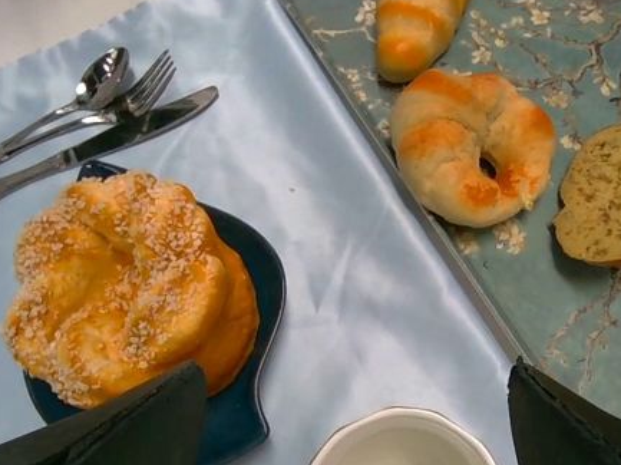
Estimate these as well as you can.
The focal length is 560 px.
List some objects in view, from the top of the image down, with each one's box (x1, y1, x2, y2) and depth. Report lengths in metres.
- round bread roll: [390, 69, 556, 228]; 0.346 m
- round bread roll: [1, 172, 258, 409]; 0.299 m

